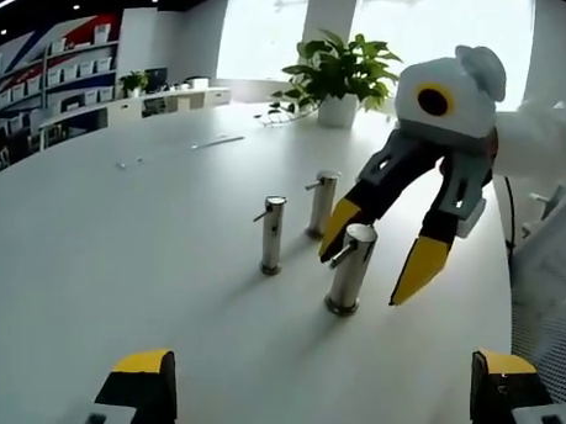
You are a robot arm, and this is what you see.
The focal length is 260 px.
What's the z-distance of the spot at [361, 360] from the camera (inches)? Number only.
6
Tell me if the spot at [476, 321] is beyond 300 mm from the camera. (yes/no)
no
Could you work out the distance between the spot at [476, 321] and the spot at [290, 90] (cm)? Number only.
82
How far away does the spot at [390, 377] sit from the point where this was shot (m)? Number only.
0.13
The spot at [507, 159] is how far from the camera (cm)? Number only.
17
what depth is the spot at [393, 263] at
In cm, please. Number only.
23
